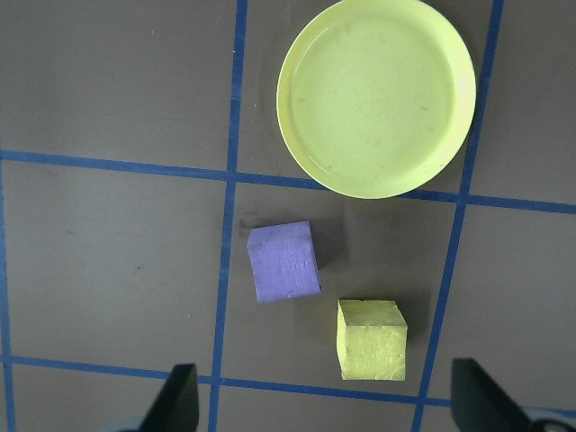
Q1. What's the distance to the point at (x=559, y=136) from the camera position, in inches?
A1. 16.3 inches

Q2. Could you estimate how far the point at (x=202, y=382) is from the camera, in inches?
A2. 19.1 inches

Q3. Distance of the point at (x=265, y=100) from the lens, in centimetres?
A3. 41.1 centimetres

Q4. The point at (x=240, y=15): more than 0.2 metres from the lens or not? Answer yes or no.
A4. yes

